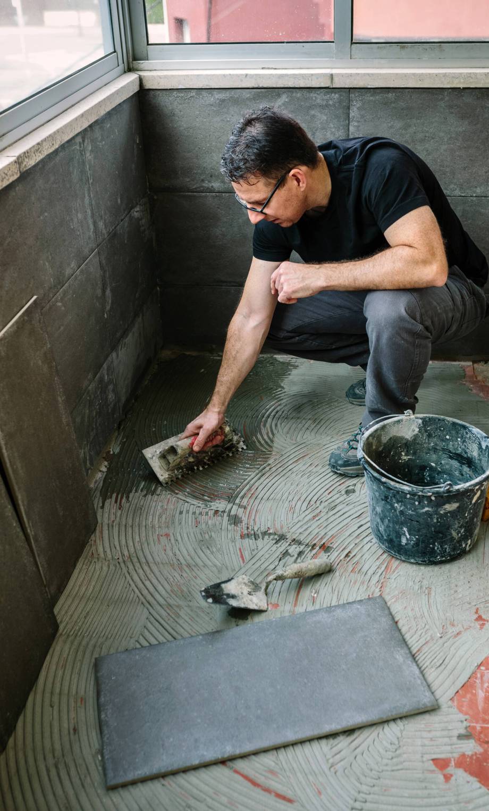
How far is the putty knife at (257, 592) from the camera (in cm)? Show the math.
Opposite edges: (201, 596), (332, 568)
Real size parallel to the image plane ≈ 35.8 cm
Size in the image = √((332 − 201)² + (596 − 568)²) = 134 px
Focal length ≈ 710 px
Distance from the camera = focal length × real size ÷ size in the image = 710 × 35.8 ÷ 134 = 189.7 cm
